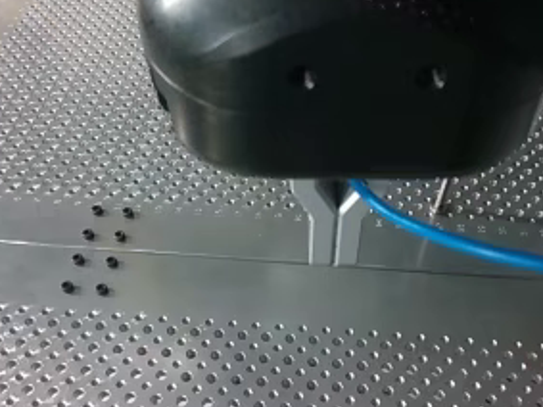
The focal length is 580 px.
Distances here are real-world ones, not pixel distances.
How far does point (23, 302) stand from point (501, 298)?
0.418 m

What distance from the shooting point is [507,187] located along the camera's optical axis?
1.976ft

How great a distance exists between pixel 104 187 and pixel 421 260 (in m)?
0.325

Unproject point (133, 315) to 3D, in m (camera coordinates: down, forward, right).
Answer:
(0.096, 0.501, -0.118)

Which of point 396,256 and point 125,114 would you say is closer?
point 396,256

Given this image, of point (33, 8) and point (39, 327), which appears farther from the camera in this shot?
point (33, 8)

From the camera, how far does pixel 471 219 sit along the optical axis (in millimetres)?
572

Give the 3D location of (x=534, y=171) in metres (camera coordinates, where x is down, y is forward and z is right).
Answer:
(-0.034, 0.617, 0.281)

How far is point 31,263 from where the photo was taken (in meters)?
0.539

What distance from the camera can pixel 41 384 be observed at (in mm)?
460

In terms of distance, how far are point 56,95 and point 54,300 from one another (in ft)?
0.962

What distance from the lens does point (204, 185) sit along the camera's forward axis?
1.986ft

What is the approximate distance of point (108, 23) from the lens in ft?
2.647

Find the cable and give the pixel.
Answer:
(474, 250)

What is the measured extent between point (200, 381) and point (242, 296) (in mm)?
84

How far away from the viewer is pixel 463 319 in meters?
0.496

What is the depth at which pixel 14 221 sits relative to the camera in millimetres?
572

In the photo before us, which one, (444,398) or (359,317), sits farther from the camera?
(359,317)
